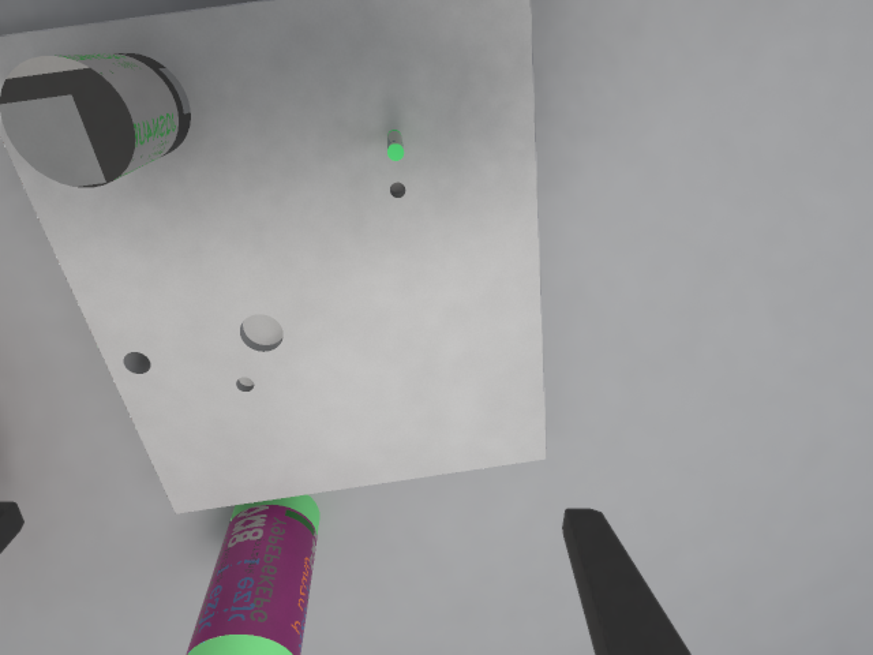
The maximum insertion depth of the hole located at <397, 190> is 0.3 inches.
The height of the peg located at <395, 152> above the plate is 1.3 inches.
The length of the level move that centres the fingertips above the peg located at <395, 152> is 1.9 inches.
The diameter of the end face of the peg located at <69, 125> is 1.3 inches.
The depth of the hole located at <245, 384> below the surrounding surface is 0.2 inches.
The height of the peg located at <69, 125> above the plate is 1.9 inches.
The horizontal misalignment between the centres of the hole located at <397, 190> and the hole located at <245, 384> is 4.3 inches.
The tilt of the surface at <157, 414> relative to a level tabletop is 0°.
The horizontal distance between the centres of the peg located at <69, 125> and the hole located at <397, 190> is 3.6 inches.
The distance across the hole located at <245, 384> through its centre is 0.3 inches.
